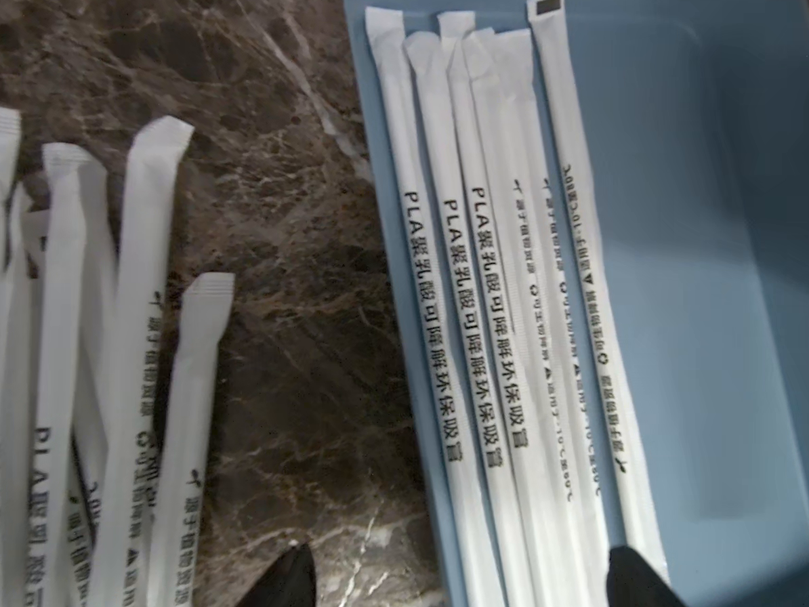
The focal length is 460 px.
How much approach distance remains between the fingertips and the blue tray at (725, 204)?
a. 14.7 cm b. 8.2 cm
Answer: a.
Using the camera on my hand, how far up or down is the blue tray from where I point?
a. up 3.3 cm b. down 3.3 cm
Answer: a.
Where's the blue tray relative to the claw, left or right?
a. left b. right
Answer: b.
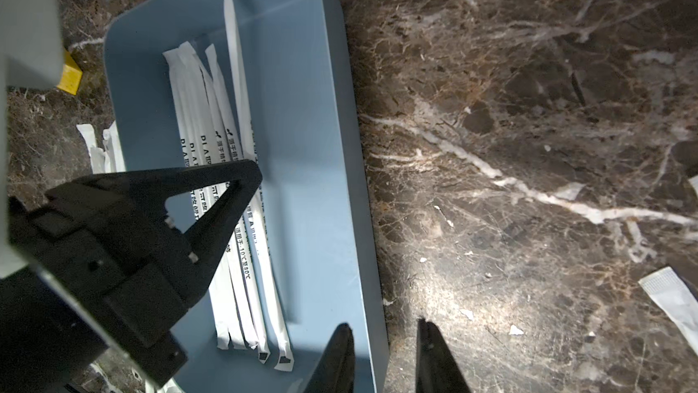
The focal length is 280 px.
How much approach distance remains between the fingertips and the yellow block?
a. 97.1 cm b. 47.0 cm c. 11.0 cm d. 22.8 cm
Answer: d.
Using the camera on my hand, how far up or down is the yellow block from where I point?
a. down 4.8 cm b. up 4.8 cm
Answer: b.
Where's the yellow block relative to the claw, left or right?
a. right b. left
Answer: b.
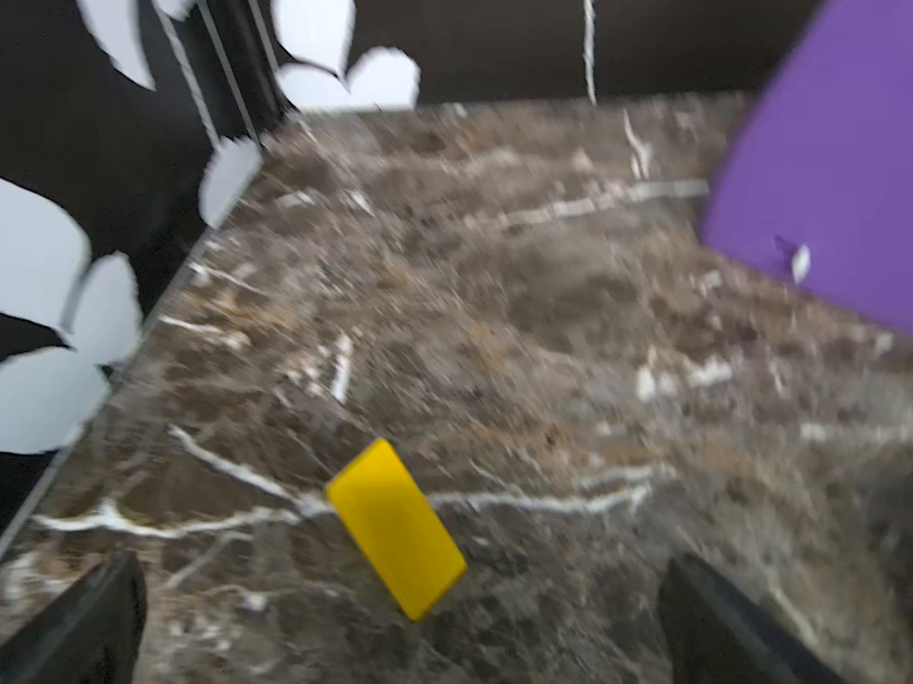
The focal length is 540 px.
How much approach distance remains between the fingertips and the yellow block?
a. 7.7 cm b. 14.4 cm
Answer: a.
